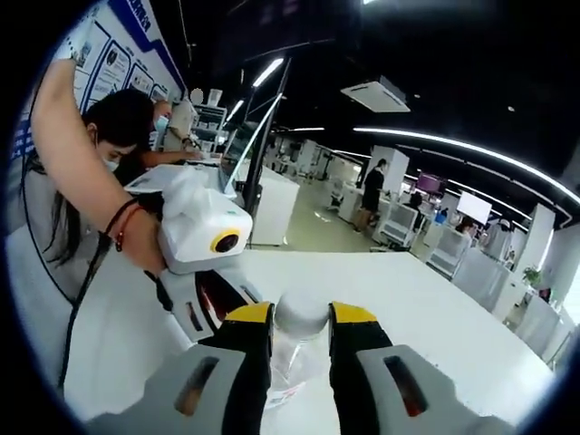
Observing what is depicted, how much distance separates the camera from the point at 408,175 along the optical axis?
4965 mm

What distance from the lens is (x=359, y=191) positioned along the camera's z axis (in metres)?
3.942

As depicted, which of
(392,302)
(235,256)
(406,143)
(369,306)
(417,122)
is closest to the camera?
(235,256)

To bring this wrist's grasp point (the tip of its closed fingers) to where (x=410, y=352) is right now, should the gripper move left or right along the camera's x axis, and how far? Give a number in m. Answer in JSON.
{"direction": "right", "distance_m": 0.030}

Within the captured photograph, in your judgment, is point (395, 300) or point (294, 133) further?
point (294, 133)

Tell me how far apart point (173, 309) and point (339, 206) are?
4534mm

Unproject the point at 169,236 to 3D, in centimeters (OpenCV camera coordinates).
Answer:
(-10.0, 1.2, 12.4)

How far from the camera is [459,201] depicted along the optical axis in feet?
7.488

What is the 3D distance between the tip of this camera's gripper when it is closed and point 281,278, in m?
0.308

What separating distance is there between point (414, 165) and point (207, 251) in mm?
6467

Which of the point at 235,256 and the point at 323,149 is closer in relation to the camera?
the point at 235,256

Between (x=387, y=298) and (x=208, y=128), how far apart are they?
5003mm

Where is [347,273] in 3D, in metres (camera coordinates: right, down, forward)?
(0.141, 0.153, 0.529)

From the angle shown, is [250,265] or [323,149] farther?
[323,149]

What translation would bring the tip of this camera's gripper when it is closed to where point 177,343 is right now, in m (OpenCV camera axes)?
(-0.180, 0.114, 0.056)

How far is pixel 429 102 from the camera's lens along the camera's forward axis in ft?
7.089

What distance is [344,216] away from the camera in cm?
414.2

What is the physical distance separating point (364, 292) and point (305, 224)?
9.022 feet

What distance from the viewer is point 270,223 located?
79.17 inches

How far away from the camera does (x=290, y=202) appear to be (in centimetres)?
199.6

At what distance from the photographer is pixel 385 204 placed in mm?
3076

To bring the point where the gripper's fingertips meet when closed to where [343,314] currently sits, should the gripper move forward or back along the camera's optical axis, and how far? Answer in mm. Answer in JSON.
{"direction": "back", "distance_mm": 30}

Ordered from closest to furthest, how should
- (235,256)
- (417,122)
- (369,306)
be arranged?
(235,256) → (369,306) → (417,122)

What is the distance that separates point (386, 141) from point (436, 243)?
4.010m

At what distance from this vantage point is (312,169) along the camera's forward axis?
17.099 ft

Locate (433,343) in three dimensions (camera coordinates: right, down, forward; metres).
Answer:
(0.309, 0.282, 0.289)

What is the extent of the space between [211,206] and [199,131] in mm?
4730
